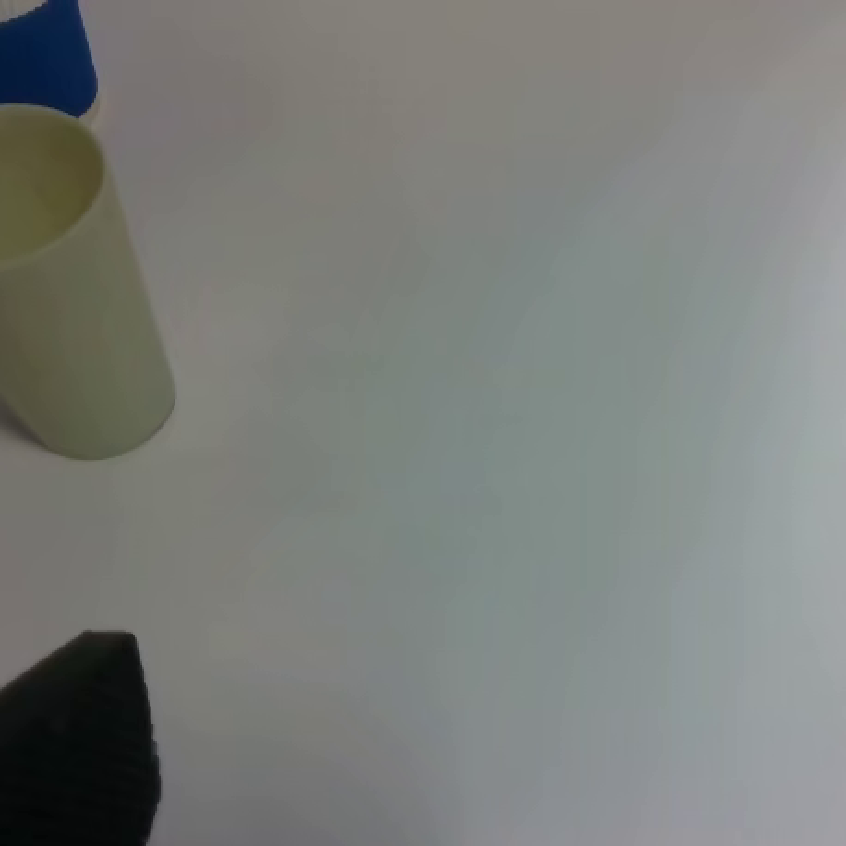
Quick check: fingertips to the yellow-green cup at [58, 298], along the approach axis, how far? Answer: 220 millimetres
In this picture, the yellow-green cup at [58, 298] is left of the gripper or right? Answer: left
